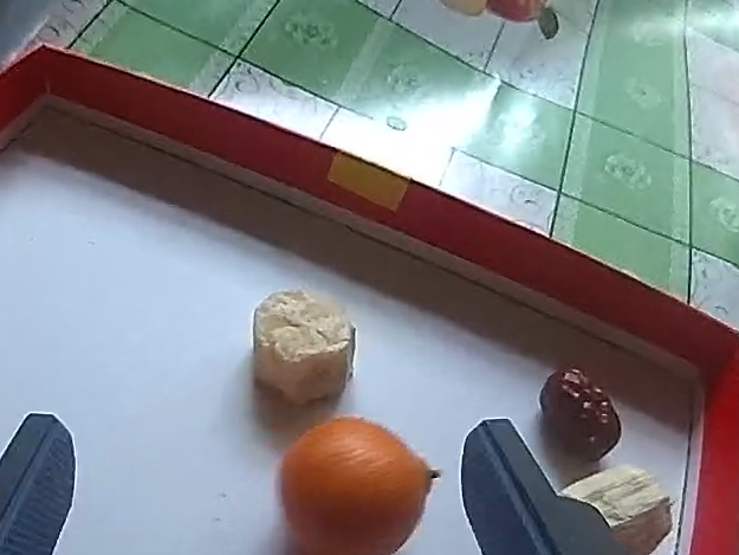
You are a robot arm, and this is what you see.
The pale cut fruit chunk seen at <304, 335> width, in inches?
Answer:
About 1.0 in.
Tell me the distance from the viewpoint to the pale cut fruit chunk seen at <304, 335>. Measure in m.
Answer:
About 0.187 m.
